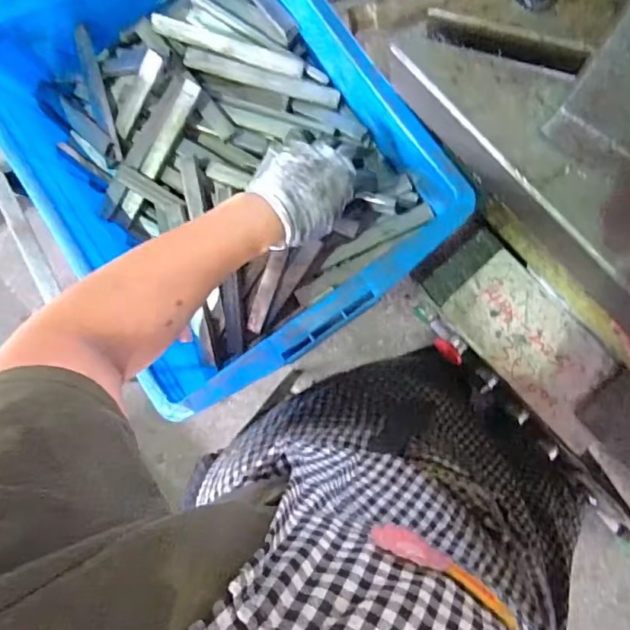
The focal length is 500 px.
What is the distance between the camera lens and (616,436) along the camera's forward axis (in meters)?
0.488

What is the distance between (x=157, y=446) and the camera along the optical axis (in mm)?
1359

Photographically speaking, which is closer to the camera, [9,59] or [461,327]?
[461,327]

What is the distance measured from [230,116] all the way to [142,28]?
160 mm

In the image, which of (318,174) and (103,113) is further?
(103,113)

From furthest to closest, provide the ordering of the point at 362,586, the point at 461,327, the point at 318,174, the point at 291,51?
the point at 291,51
the point at 461,327
the point at 318,174
the point at 362,586

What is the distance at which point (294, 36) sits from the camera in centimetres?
57.3

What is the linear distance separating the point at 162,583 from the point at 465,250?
449mm

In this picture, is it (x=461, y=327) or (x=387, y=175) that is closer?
(x=461, y=327)

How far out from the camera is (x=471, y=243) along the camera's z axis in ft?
1.747

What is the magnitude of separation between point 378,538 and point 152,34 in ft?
1.987

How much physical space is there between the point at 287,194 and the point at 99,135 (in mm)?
290

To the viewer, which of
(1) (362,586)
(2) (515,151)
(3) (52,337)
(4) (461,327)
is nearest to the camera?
(1) (362,586)

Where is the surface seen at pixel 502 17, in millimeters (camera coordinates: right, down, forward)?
(148, -233, 388)

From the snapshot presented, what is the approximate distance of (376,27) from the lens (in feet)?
4.051

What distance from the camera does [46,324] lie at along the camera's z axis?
12.88 inches

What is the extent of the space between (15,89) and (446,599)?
0.691 meters

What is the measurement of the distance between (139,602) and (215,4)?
24.23 inches

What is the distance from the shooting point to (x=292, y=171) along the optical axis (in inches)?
18.10

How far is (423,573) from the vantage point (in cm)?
21.8

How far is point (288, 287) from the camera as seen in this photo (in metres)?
0.555

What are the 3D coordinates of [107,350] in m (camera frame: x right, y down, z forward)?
(-0.142, 0.024, 0.347)

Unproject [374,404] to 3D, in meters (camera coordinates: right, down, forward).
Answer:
(0.062, 0.092, 0.512)
